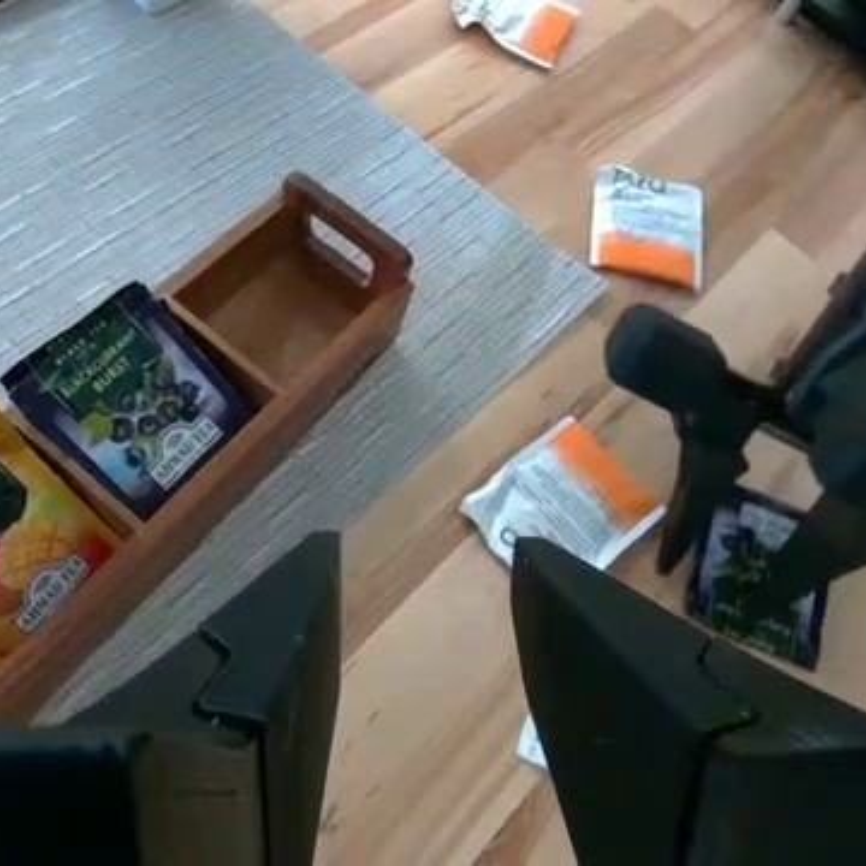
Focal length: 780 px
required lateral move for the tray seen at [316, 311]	left
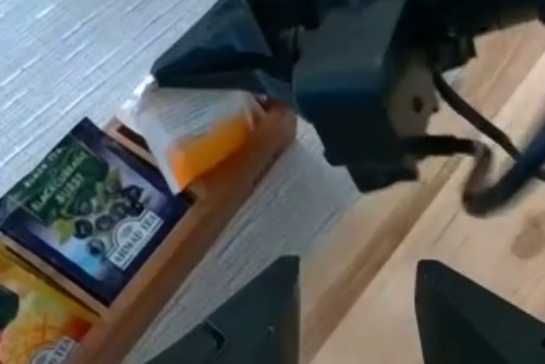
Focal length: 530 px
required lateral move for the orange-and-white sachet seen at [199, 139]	left
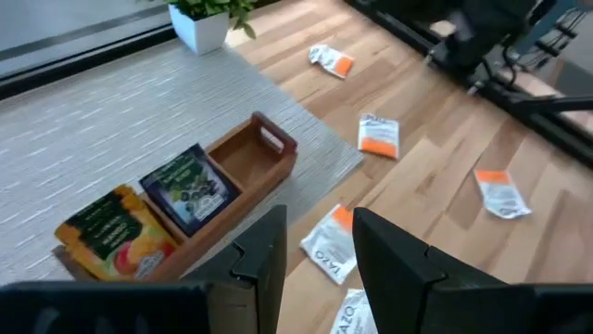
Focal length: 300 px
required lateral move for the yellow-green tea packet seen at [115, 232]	left
